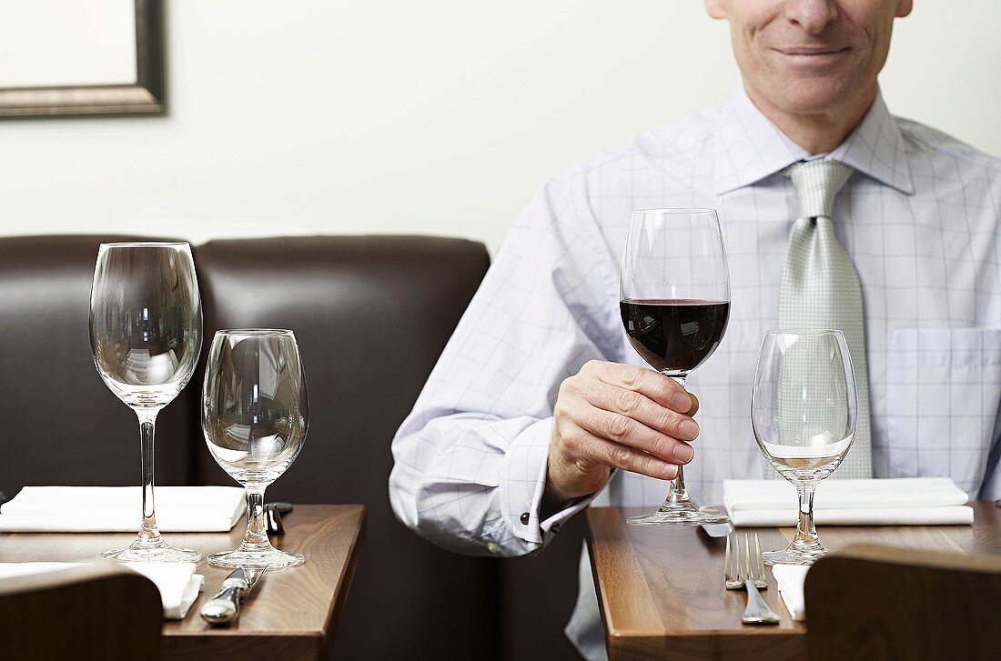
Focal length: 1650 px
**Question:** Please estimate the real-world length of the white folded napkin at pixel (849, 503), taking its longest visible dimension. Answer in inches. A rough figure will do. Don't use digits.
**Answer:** Seven inches.

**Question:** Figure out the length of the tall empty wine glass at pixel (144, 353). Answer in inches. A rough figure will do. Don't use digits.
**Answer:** Nine inches.

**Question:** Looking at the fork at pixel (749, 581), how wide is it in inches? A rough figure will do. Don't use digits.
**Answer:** One inch.

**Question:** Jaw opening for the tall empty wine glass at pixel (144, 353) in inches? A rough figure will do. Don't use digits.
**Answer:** Three inches.

